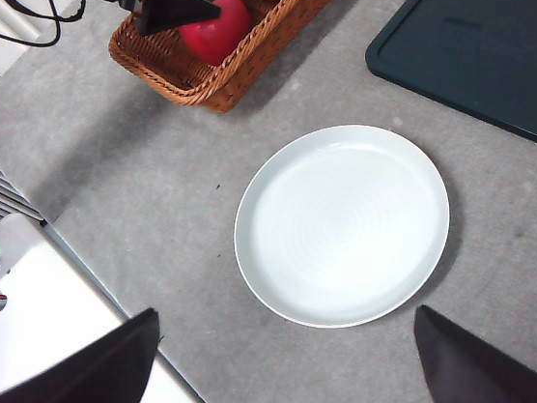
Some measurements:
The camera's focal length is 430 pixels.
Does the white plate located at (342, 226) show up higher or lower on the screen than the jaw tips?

The white plate located at (342, 226) is higher in the picture.

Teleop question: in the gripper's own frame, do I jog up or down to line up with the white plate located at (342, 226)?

Shift down.

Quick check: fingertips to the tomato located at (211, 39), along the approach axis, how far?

That'd be 0.399 meters.

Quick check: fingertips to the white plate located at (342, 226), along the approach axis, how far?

That'd be 0.247 meters.

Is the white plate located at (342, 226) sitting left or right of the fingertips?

It's right for the white plate located at (342, 226).

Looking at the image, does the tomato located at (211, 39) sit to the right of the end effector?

no

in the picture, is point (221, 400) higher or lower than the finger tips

Point (221, 400) is lower in the picture.

